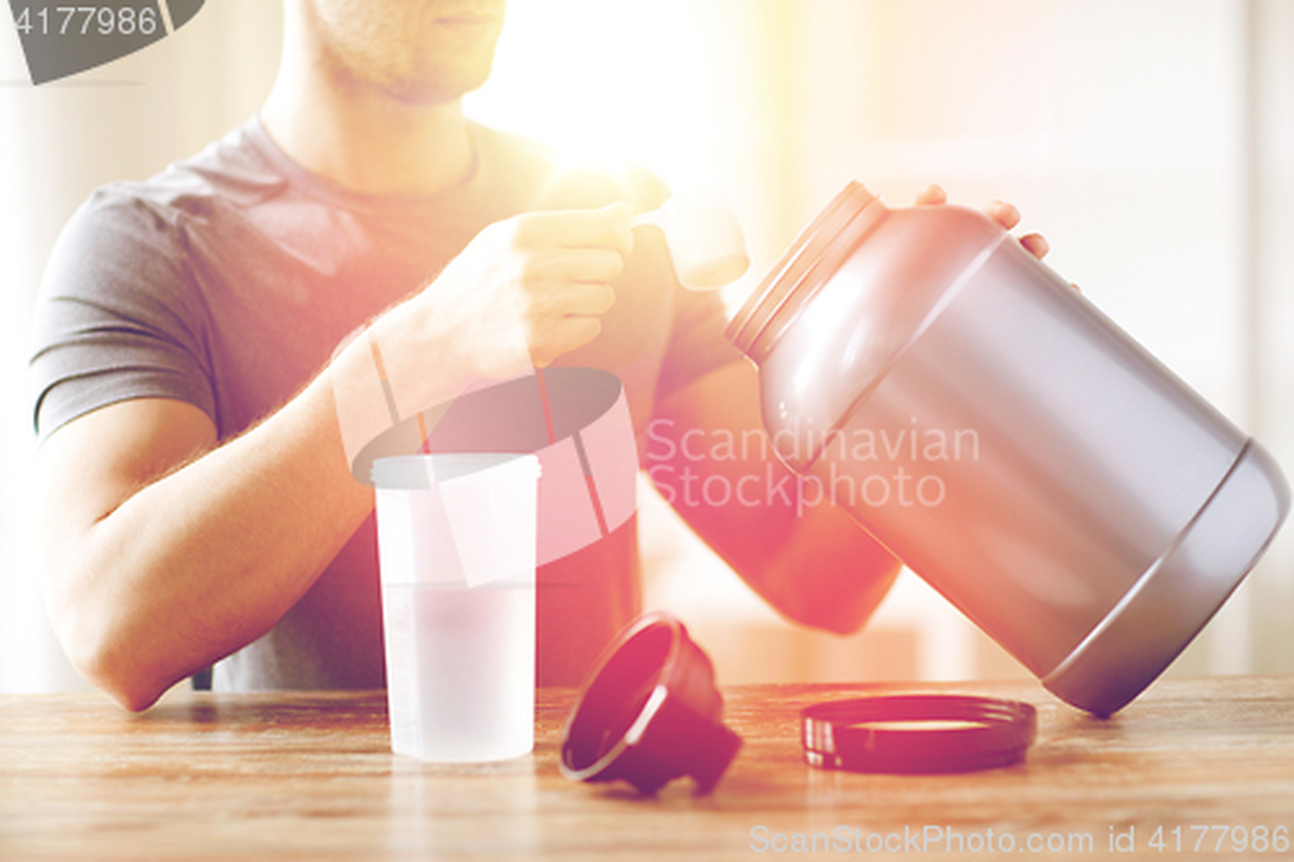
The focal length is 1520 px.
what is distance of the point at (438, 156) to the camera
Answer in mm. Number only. 1186
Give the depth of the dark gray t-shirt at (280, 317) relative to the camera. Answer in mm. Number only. 1110
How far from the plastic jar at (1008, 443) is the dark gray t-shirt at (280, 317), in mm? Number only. 606
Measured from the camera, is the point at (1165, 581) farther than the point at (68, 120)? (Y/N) N
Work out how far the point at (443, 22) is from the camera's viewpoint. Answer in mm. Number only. 1082
